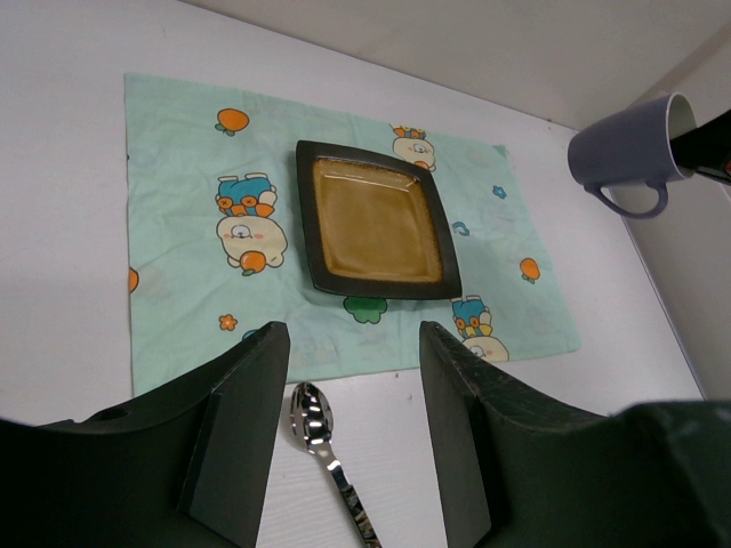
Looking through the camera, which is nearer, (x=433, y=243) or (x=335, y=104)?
(x=433, y=243)

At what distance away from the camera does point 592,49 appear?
0.74m

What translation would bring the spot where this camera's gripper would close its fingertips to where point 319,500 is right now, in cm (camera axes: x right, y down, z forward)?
(-3.6, 17.2, 23.1)

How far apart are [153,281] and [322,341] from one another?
6.48 inches

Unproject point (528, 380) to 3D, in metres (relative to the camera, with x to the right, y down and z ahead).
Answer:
(0.198, 0.124, 0.551)

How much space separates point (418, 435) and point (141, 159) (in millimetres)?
391

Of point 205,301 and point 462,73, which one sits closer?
point 205,301

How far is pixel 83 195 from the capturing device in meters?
0.40

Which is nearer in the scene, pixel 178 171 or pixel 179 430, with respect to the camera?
pixel 179 430

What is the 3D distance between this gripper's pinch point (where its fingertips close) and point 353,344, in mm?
314

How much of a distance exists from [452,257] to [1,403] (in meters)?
0.45

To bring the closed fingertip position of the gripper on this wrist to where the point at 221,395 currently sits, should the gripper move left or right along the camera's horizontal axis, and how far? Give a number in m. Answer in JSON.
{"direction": "left", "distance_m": 0.022}

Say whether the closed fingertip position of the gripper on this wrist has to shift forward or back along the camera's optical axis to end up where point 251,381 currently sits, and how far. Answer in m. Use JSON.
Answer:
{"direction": "back", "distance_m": 0.044}

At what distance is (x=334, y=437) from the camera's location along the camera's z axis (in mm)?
410

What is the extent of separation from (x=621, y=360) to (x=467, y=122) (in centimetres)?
44.2

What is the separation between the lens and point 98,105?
0.44m

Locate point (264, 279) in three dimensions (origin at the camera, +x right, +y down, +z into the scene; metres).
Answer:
(-0.103, -0.001, 0.443)

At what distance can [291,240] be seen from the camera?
476mm

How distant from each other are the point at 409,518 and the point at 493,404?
0.39m

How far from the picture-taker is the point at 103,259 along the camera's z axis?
0.38m

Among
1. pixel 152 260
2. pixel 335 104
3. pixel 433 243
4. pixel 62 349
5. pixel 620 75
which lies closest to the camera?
pixel 62 349

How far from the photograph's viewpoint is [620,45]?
0.74m

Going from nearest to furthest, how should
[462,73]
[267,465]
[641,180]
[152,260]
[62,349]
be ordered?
1. [267,465]
2. [62,349]
3. [152,260]
4. [641,180]
5. [462,73]

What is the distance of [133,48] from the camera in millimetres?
493

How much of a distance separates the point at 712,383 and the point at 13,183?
997mm

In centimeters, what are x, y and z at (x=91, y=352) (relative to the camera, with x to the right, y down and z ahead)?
(-21.8, 5.7, 34.9)

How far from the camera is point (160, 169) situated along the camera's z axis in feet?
1.46
